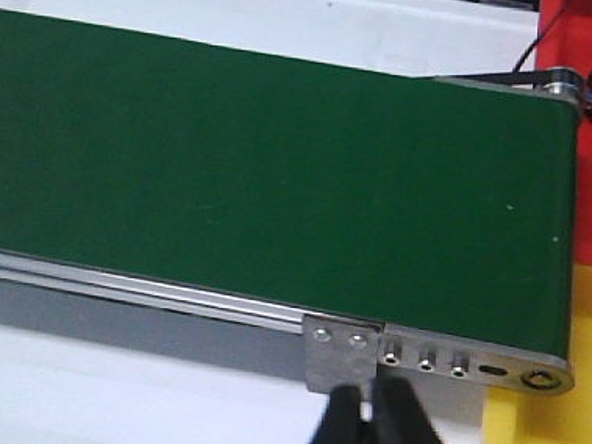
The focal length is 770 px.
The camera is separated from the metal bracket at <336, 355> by 0.34 m.
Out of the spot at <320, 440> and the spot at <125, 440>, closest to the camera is the spot at <320, 440>.
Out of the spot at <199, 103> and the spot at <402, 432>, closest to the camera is the spot at <402, 432>.
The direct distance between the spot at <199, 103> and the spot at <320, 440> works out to 0.32 m.
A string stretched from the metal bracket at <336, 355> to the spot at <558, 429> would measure 0.11 m.
